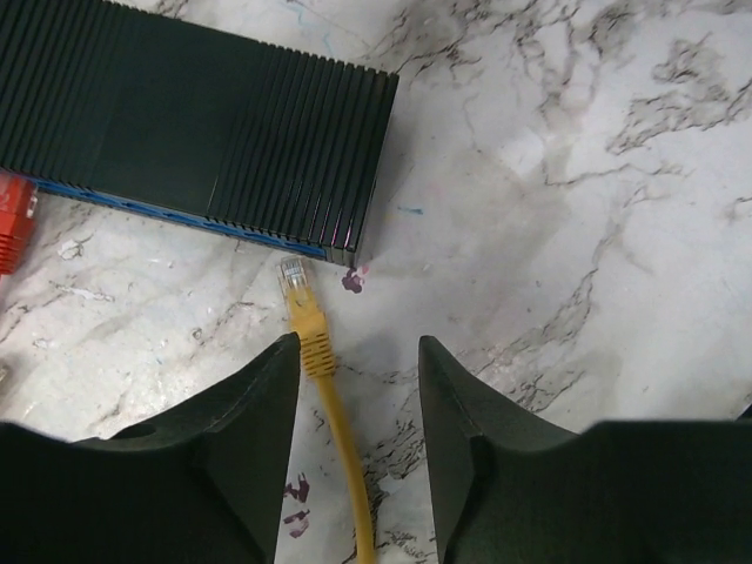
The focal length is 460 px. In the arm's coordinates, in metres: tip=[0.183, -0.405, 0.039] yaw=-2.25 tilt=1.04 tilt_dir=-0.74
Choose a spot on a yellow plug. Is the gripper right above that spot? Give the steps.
Yellow plug: pixel (307, 316)
Going straight down, the gripper lands at: (355, 348)
Gap right in the image ~ -0.019 m
Gap up in the image ~ 0.012 m
Image right, in the arm's axes = (cos(yaw), sin(yaw)) = (cos(-2.25), sin(-2.25)) = (-0.628, -0.778)
Image up, in the arm's axes = (-sin(yaw), cos(yaw)) = (0.778, -0.628)
Move = gap right * image right + gap up * image up = -0.019 * (-0.628, -0.778) + 0.012 * (0.778, -0.628) = (0.021, 0.007) m
New position = tip + move = (0.183, -0.405) + (0.021, 0.007) = (0.204, -0.398) m
Length of the move = sqrt(0.021**2 + 0.007**2) = 0.022 m
Lined up (within 0.02 m)? 0.022 >= 0.02, so no
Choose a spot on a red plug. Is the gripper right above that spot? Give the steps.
Red plug: pixel (17, 190)
Going straight down, the gripper lands at: (355, 348)
Gap right in the image ~ -0.117 m
Gap up in the image ~ 0.052 m
Image right, in the arm's axes = (cos(yaw), sin(yaw)) = (cos(-2.25), sin(-2.25)) = (-0.628, -0.778)
Image up, in the arm's axes = (-sin(yaw), cos(yaw)) = (0.778, -0.628)
Move = gap right * image right + gap up * image up = -0.117 * (-0.628, -0.778) + 0.052 * (0.778, -0.628) = (0.114, 0.058) m
New position = tip + move = (0.183, -0.405) + (0.114, 0.058) = (0.297, -0.347) m
Length of the move = sqrt(0.114**2 + 0.058**2) = 0.128 m
Lined up (within 0.02 m)? 0.128 >= 0.02, so no
